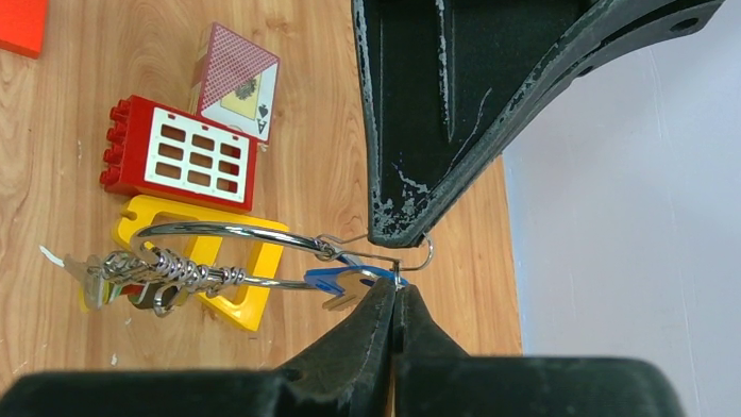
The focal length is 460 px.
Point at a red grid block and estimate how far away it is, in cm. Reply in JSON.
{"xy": [179, 157], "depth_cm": 32.6}
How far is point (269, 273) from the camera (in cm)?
38.9
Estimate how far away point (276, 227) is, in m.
0.400
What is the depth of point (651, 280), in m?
0.620
